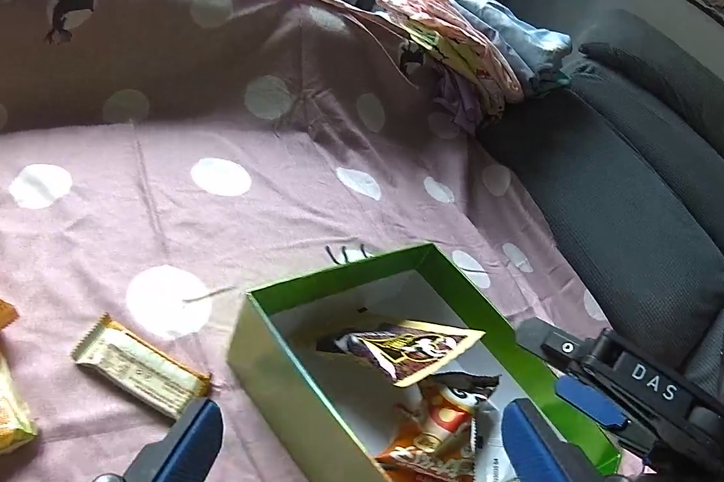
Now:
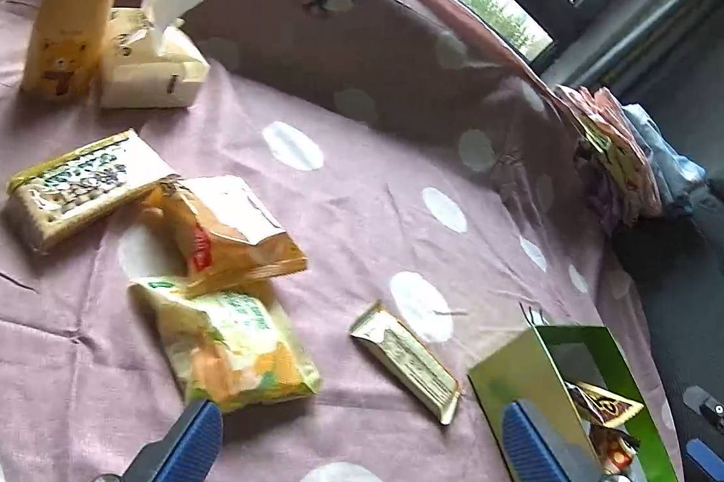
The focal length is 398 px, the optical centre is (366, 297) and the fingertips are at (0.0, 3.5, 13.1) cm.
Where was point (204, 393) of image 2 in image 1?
out of view
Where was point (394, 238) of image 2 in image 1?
[145, 235]
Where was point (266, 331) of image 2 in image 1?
out of view
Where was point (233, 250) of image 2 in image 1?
out of view
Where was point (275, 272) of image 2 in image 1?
out of view
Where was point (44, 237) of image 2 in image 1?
out of view
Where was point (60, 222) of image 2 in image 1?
out of view
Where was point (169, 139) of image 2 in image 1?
out of view
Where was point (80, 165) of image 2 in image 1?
out of view
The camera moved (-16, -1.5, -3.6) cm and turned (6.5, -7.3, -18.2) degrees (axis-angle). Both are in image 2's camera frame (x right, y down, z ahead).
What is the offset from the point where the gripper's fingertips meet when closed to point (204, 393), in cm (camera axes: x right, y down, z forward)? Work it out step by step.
In image 1: out of view, so can't triangulate
Depth by eye ≈ 16.7 cm
Right of the camera ≈ -7.4 cm
Down from the camera ≈ 4.4 cm
From the fingertips = (right, down, depth) − fingertips = (-7.4, 4.4, 16.7) − (0.0, 3.5, 13.1) = (-7.4, 0.9, 3.6) cm
Between the fingers? no
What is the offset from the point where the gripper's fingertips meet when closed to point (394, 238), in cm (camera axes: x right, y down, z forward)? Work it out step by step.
In image 1: (145, 235)
Lens distortion: too large to triangulate
Depth by eye ≈ 36.5 cm
Right of the camera = (x − centre x) × depth ÷ focal length = (394 − 366) × 36.5 ÷ 398 = 2.6 cm
Down from the camera = (y − centre y) × depth ÷ focal length = (238 − 297) × 36.5 ÷ 398 = -5.4 cm
From the fingertips = (right, down, depth) − fingertips = (2.6, -5.4, 36.5) − (0.0, 3.5, 13.1) = (2.6, -8.9, 23.4) cm
Between the fingers? no
